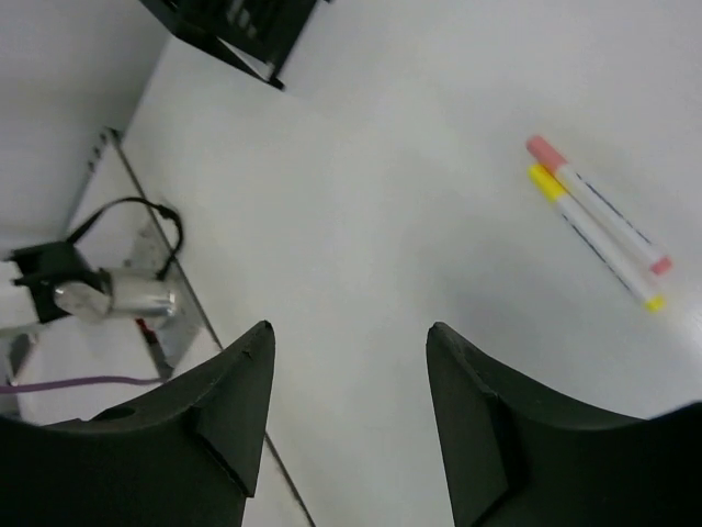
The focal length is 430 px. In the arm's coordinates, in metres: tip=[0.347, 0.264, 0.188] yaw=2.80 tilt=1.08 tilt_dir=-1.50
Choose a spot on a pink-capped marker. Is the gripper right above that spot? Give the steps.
Pink-capped marker: at (586, 194)
Where the gripper would land: (520, 317)
Error right in the image ≈ 0.048 m
Error up in the image ≈ 0.082 m
Image right, in the arm's axes = (cos(yaw), sin(yaw)) = (cos(2.80), sin(2.80)) = (-0.942, 0.335)
Image up, in the arm's axes = (-sin(yaw), cos(yaw)) = (-0.335, -0.942)
Move = error right × image right + error up × image up = 0.048 × (-0.942, 0.335) + 0.082 × (-0.335, -0.942) = (-0.073, -0.061) m
New position = tip + move = (0.347, 0.264) + (-0.073, -0.061) = (0.274, 0.203) m
Distance to move = √((-0.073)² + (-0.061)²) = 0.095 m
Lined up (within 0.02 m)? 0.095 ≥ 0.02, so no
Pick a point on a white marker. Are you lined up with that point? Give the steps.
White marker: at (603, 246)
Where the gripper would land: (520, 317)
Error right in the image ≈ 0.057 m
Error up in the image ≈ 0.047 m
Image right, in the arm's axes = (cos(yaw), sin(yaw)) = (cos(2.80), sin(2.80)) = (-0.942, 0.335)
Image up, in the arm's axes = (-sin(yaw), cos(yaw)) = (-0.335, -0.942)
Move = error right × image right + error up × image up = 0.057 × (-0.942, 0.335) + 0.047 × (-0.335, -0.942) = (-0.069, -0.025) m
New position = tip + move = (0.347, 0.264) + (-0.069, -0.025) = (0.278, 0.239) m
Distance to move = √((-0.069)² + (-0.025)²) = 0.073 m
Lined up (within 0.02 m)? 0.073 ≥ 0.02, so no
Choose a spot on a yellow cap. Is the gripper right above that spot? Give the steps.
Yellow cap: at (550, 186)
Where the gripper would land: (520, 317)
Error right in the image ≈ 0.027 m
Error up in the image ≈ 0.090 m
Image right, in the arm's axes = (cos(yaw), sin(yaw)) = (cos(2.80), sin(2.80)) = (-0.942, 0.335)
Image up, in the arm's axes = (-sin(yaw), cos(yaw)) = (-0.335, -0.942)
Move = error right × image right + error up × image up = 0.027 × (-0.942, 0.335) + 0.090 × (-0.335, -0.942) = (-0.056, -0.076) m
New position = tip + move = (0.347, 0.264) + (-0.056, -0.076) = (0.291, 0.188) m
Distance to move = √((-0.056)² + (-0.076)²) = 0.094 m
Lined up (within 0.02 m)? 0.094 ≥ 0.02, so no
